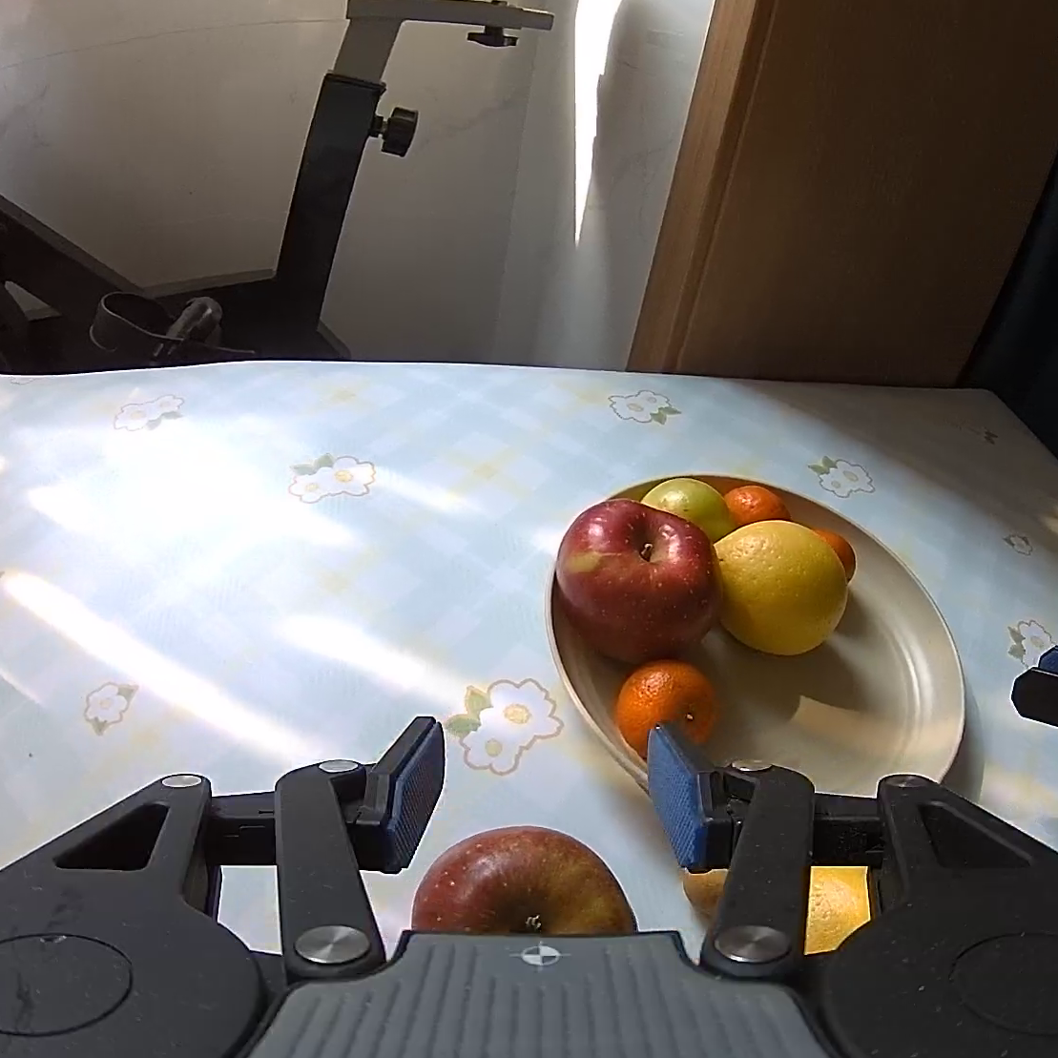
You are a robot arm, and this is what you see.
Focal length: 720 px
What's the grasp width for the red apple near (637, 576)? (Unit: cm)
6.2 centimetres
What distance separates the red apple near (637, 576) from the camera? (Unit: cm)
26.2 centimetres
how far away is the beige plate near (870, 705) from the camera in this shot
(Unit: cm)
30.2 centimetres
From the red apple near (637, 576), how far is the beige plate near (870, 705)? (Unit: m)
0.137 metres
